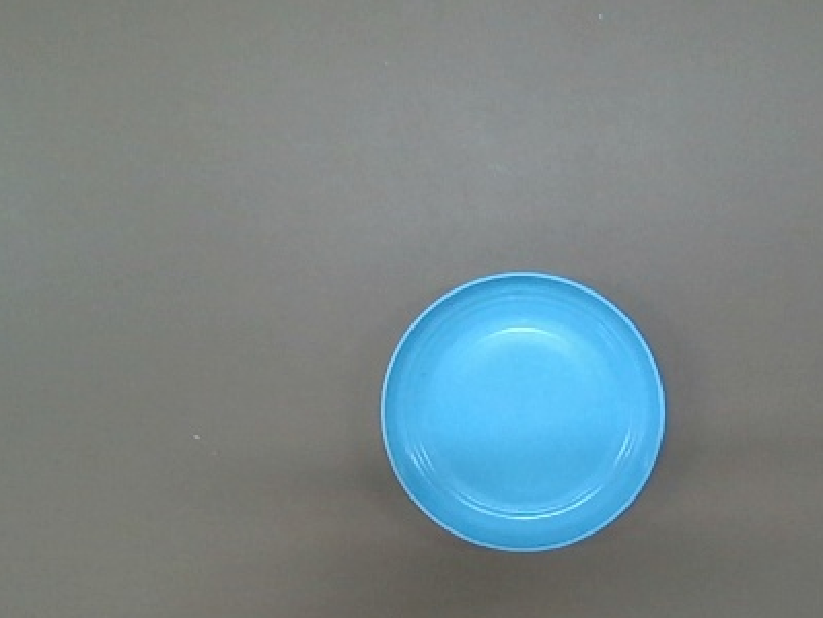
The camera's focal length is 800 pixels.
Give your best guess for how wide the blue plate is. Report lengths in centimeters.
19.7 centimeters
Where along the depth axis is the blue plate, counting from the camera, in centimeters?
57.2 centimeters
